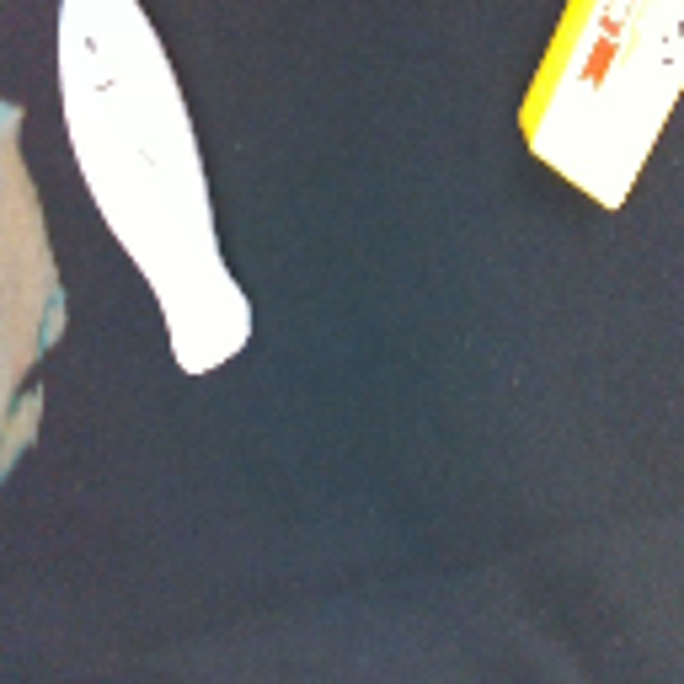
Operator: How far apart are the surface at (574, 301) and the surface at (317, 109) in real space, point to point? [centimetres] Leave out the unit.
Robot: 10.5
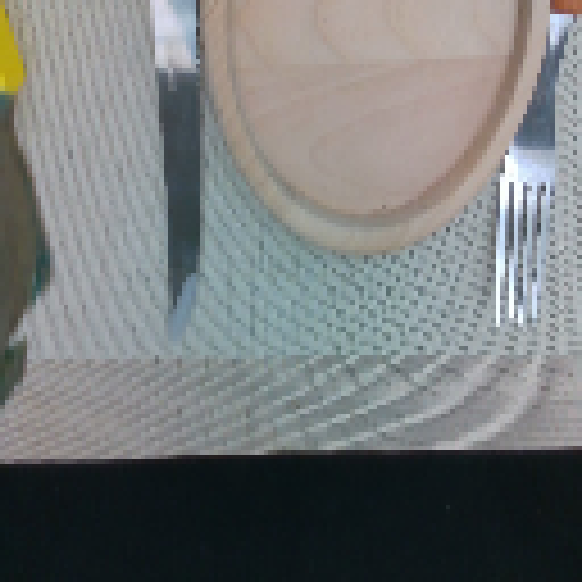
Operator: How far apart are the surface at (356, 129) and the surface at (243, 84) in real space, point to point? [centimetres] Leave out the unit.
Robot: 4.7
